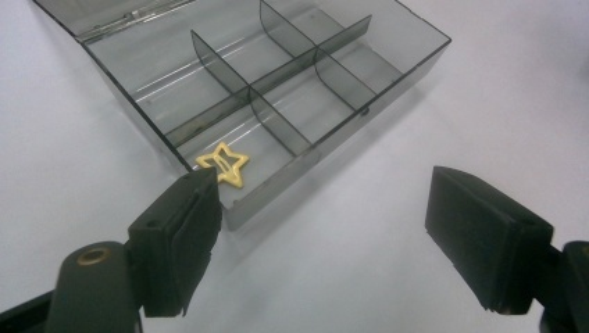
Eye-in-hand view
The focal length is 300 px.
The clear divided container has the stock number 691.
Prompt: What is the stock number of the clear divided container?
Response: 691

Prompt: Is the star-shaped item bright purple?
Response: No, it's yellow.

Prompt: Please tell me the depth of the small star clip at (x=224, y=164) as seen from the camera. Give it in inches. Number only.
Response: 7.0

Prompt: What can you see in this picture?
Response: I can see my two dark gripper fingers over a pale surface, with an open, see-through divided box beyond them that has a star-shaped item in one section.

